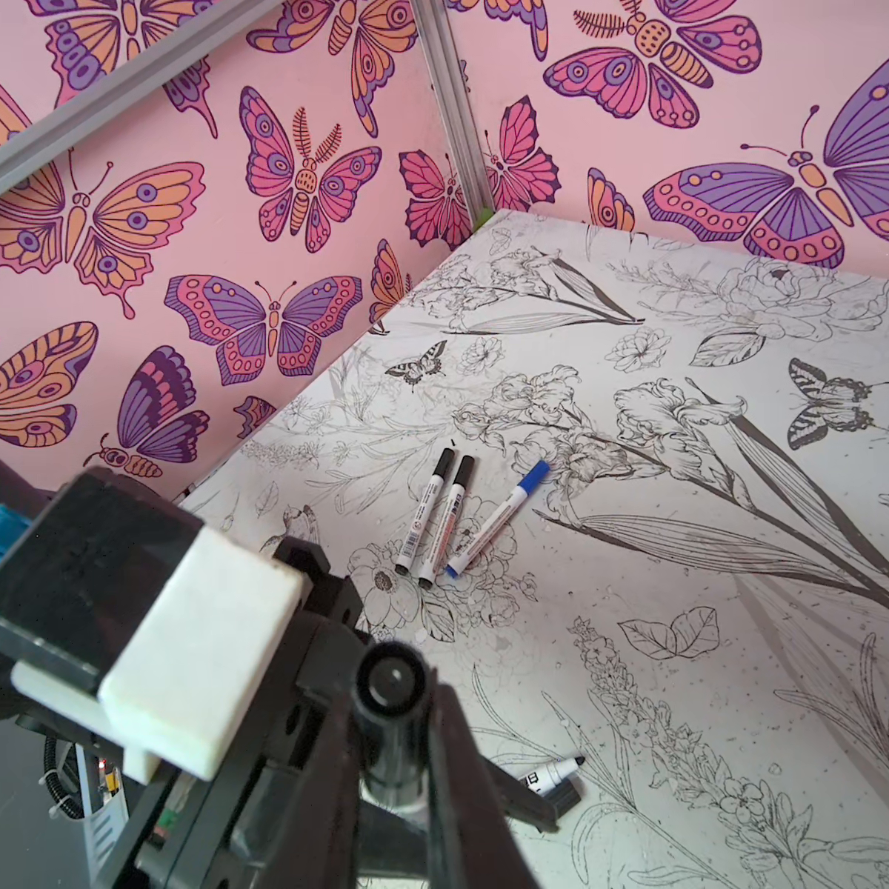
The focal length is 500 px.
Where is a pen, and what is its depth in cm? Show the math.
Location: (533, 479)
Edge pixels: (449, 575), (547, 464)
Size in the image = sqrt((547 - 449)^2 + (575 - 464)^2) = 148 px
Real size ≈ 13.8 cm
Depth = focal length * real size / size in the image = 500 * 13.8 / 148 = 46.6 cm
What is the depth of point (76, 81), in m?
0.522
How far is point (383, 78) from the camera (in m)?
0.699
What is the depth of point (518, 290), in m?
0.674
